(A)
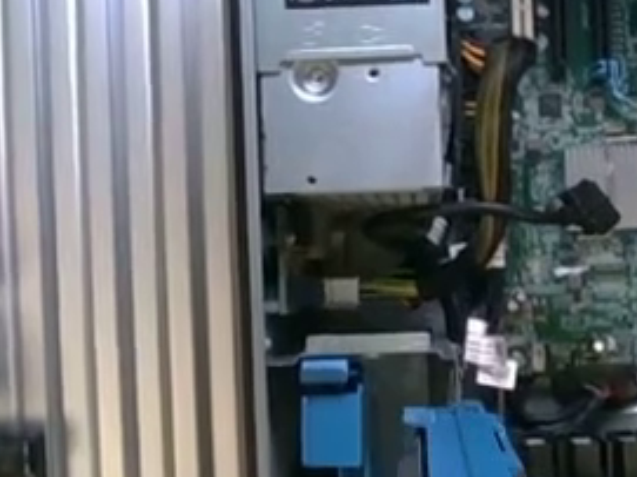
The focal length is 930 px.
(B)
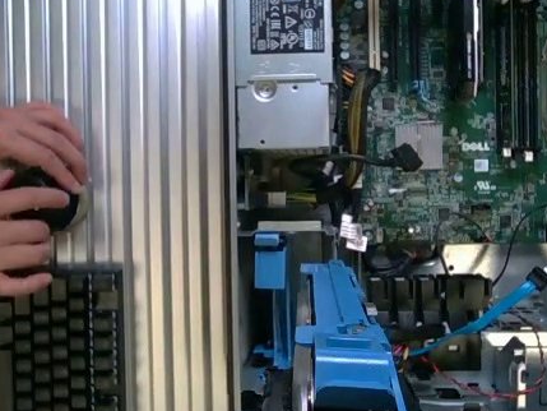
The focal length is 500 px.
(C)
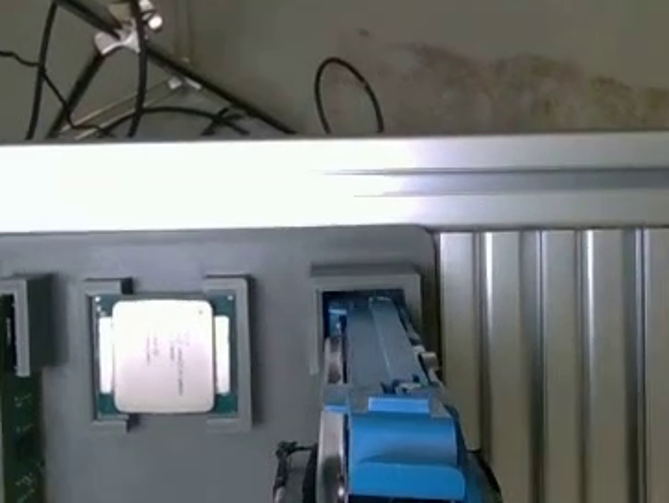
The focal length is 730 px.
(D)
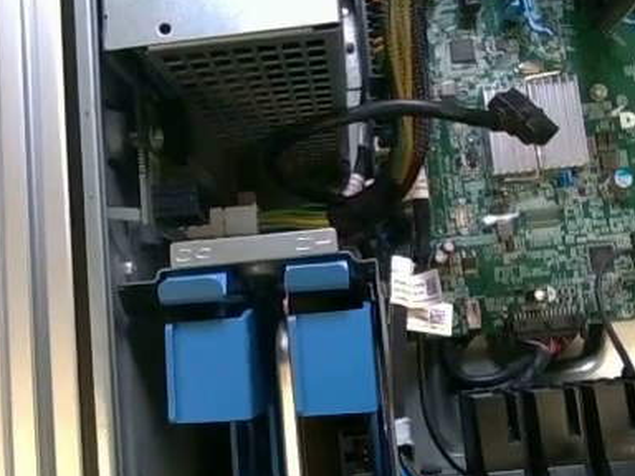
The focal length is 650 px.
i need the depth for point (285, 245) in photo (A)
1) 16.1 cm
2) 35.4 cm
2) 35.4 cm
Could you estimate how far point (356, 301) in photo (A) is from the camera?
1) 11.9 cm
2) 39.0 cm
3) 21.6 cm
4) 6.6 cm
2) 39.0 cm
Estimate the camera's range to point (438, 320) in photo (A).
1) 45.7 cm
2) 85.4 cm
1) 45.7 cm
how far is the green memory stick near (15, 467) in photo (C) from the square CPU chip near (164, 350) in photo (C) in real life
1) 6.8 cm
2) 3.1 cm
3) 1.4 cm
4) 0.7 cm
1) 6.8 cm
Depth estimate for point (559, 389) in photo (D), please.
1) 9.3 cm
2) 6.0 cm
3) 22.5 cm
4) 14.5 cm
3) 22.5 cm
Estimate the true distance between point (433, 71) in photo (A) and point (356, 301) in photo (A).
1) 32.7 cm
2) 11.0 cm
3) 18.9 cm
2) 11.0 cm
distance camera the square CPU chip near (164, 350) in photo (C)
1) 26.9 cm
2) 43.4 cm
1) 26.9 cm
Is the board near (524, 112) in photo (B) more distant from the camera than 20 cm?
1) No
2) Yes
2) Yes
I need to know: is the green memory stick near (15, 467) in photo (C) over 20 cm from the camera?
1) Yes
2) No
1) Yes
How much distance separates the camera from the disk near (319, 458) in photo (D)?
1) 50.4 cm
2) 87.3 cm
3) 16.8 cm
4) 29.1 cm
3) 16.8 cm
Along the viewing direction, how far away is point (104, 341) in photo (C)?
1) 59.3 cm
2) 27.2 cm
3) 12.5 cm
2) 27.2 cm
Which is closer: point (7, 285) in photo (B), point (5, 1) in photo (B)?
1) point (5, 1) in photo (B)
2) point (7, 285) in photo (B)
2) point (7, 285) in photo (B)
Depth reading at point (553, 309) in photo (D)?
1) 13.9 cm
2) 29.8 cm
2) 29.8 cm
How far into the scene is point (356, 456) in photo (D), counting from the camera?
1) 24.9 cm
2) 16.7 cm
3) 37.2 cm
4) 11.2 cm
2) 16.7 cm
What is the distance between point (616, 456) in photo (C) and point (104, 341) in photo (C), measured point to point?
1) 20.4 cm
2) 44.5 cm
1) 20.4 cm
